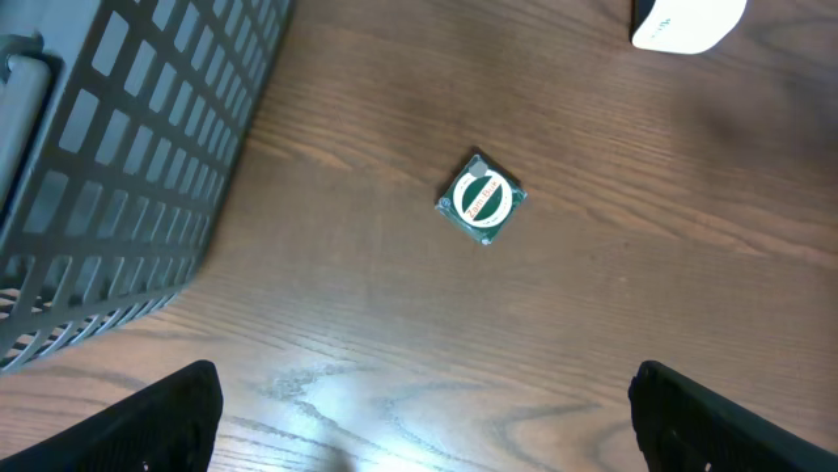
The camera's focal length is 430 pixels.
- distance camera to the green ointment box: 0.404 metres
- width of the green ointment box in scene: 0.065 metres
